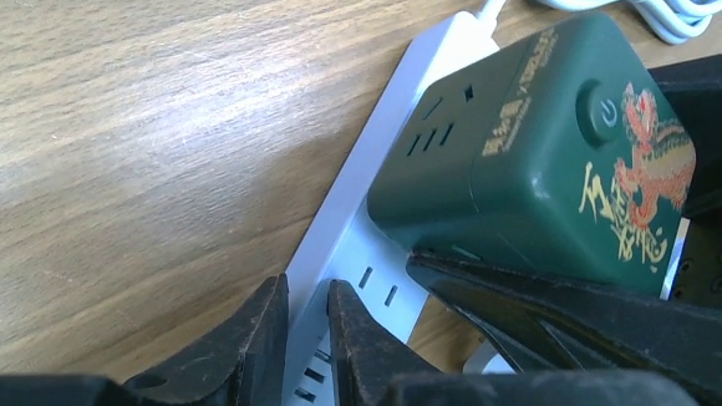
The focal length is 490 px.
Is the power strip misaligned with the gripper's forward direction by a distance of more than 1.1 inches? nope
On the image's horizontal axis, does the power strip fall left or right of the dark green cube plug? left
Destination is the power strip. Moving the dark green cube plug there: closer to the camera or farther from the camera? farther
